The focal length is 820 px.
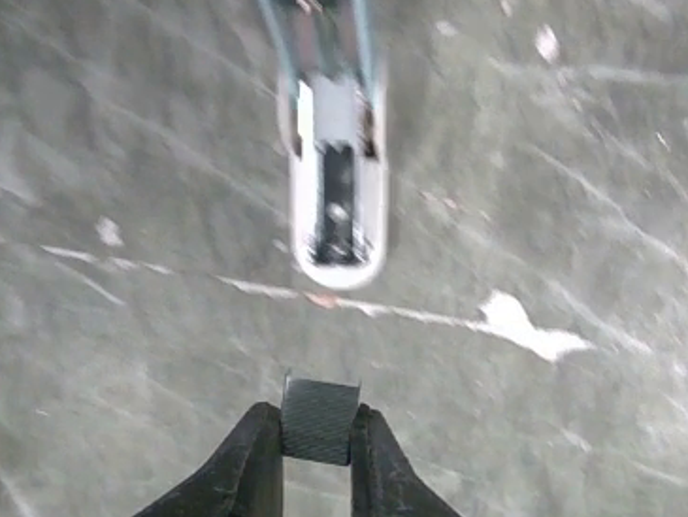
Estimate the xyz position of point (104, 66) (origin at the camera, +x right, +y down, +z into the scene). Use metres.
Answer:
(-0.071, -0.056, 0.247)

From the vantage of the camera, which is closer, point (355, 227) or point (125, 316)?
point (355, 227)

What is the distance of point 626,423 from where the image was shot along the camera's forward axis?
25.3 centimetres

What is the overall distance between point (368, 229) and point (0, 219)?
4.63 inches

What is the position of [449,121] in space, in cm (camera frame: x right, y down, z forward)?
(3.1, -3.9, 24.0)

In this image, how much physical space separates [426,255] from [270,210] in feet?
0.163

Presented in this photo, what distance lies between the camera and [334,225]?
24.2 centimetres

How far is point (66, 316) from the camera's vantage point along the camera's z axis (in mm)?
265

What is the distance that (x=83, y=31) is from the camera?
245 millimetres

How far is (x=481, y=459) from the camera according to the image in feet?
0.857

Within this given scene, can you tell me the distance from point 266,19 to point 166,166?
0.053 metres

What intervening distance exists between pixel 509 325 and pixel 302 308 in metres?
0.065

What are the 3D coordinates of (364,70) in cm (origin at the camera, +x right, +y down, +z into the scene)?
(0.5, -4.7, 21.0)

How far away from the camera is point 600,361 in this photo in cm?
25.0

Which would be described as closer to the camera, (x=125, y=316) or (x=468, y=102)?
(x=468, y=102)

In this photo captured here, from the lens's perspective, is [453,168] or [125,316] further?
[125,316]

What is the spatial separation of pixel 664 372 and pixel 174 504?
195 mm

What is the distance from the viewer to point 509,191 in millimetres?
242

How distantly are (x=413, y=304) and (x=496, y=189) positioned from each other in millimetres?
43

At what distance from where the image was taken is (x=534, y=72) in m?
0.234

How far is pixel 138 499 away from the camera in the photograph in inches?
10.93
